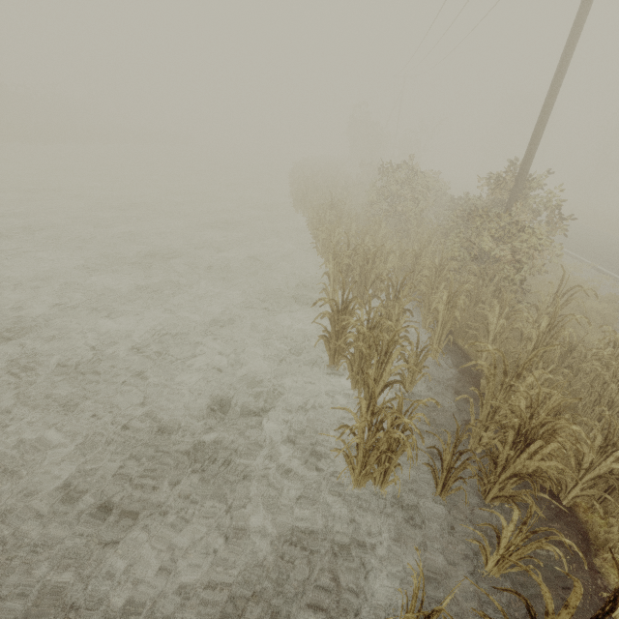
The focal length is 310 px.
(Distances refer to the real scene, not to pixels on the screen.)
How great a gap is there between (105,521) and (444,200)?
60.3 ft

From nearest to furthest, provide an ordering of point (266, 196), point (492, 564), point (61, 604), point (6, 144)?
point (61, 604)
point (492, 564)
point (266, 196)
point (6, 144)

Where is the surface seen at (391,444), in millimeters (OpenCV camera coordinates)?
(997, 1647, 3777)

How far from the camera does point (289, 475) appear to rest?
13.9 ft

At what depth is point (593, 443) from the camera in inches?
151

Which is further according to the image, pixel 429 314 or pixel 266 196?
pixel 266 196

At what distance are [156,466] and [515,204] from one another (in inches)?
382

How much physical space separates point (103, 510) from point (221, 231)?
11572 millimetres

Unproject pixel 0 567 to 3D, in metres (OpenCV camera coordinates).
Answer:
(-3.04, 2.54, 3.04)

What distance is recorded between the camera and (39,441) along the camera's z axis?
4.21 metres

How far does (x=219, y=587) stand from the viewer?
3.11m

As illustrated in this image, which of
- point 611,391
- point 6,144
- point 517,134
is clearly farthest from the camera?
point 517,134

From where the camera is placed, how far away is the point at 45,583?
2979mm

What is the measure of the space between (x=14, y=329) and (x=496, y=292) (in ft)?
34.3

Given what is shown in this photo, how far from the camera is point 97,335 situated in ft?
20.7

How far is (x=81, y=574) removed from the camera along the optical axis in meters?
3.07

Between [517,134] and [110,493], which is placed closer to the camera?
[110,493]

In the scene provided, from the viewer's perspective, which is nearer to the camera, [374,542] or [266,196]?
[374,542]

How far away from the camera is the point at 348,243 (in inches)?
337

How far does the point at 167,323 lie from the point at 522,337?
7.74 meters

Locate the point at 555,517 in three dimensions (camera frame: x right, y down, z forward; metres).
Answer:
(3.18, 2.70, 4.00)

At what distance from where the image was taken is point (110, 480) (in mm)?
3887

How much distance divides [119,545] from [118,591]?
1.40ft
